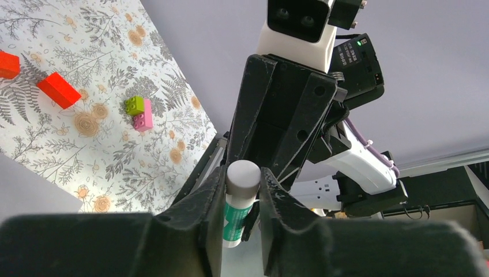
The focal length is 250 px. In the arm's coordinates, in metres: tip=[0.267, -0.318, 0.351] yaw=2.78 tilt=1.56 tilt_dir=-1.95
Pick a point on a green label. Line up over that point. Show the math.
Green label: pixel (235, 216)
Where the gripper would land: left of the image
Gap right in the image ≈ 0.017 m
Gap up in the image ≈ -0.018 m
Image right, in the arm's axes = (cos(yaw), sin(yaw)) = (cos(2.78), sin(2.78)) = (-0.935, 0.354)
Image up, in the arm's axes = (-sin(yaw), cos(yaw)) = (-0.354, -0.935)
Move = gap right × image right + gap up × image up = 0.017 × (-0.935, 0.354) + (-0.018) × (-0.354, -0.935) = (-0.010, 0.023) m
Target = tip + move = (0.267, -0.318) + (-0.010, 0.023) = (0.257, -0.295) m
Length of the move = √((-0.010)² + 0.023²) = 0.025 m
Lined up already (within 0.02 m)? 0.025 ≥ 0.02, so no
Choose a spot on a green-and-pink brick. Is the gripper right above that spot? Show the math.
Green-and-pink brick: pixel (138, 111)
Where the gripper would land: left of the image
Gap right in the image ≈ 0.088 m
Gap up in the image ≈ 0.289 m
Image right, in the arm's axes = (cos(yaw), sin(yaw)) = (cos(2.78), sin(2.78)) = (-0.935, 0.354)
Image up, in the arm's axes = (-sin(yaw), cos(yaw)) = (-0.354, -0.935)
Move = gap right × image right + gap up × image up = 0.088 × (-0.935, 0.354) + 0.289 × (-0.354, -0.935) = (-0.185, -0.239) m
Target = tip + move = (0.267, -0.318) + (-0.185, -0.239) = (0.082, -0.557) m
Length of the move = √((-0.185)² + (-0.239)²) = 0.302 m
Lined up (within 0.02 m)? 0.302 ≥ 0.02, so no
